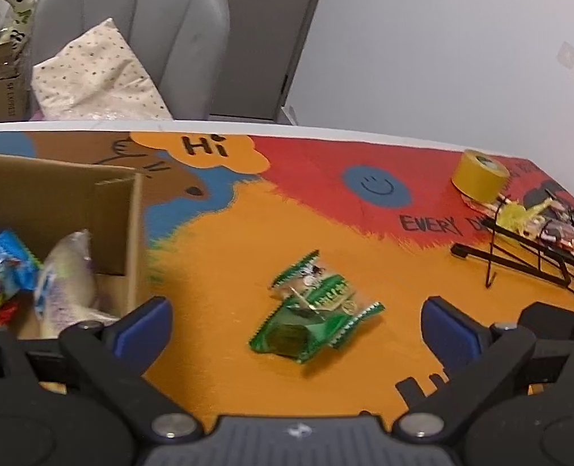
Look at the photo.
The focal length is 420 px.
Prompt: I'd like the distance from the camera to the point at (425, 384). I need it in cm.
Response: ~31.8 cm.

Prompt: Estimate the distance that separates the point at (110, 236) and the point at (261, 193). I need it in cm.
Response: ~20.9 cm.

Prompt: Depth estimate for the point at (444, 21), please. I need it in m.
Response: ~1.124 m.

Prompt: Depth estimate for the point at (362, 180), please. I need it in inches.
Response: ~21.1 in.

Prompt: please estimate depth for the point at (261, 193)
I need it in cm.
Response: ~45.5 cm.

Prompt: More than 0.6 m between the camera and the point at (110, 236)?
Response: Nope.

